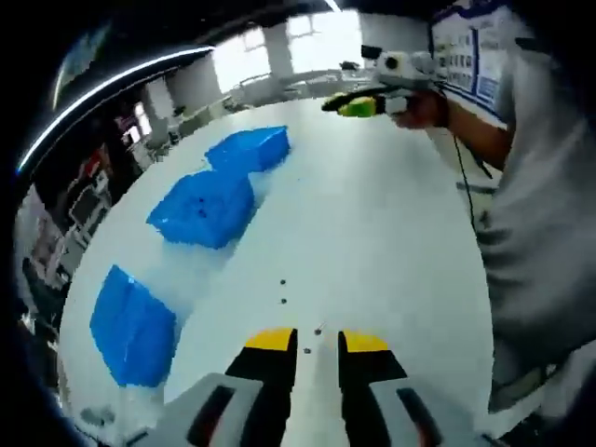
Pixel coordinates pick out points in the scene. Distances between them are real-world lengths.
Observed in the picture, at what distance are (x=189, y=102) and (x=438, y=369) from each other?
608.7cm

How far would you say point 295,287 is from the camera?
0.193 meters

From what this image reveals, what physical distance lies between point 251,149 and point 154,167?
75.7 centimetres

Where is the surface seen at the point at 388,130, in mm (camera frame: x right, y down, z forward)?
(196, -283, 417)

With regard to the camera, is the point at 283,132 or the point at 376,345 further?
the point at 283,132

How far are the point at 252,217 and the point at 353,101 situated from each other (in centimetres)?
20.8

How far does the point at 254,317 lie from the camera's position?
178mm

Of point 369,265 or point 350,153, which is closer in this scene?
point 369,265

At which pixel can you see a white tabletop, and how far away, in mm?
(391, 223), 224 mm

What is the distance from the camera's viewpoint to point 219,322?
17.8 cm

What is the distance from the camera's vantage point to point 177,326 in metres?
0.178

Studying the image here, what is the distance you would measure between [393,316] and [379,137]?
0.397 m

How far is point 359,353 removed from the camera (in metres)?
0.080

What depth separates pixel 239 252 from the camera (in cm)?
23.3

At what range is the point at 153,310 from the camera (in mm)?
151

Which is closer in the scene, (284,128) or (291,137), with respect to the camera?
(284,128)

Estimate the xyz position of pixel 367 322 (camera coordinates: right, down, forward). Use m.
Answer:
(0.049, 0.072, 0.159)

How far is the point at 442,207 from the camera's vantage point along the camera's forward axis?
0.228 meters
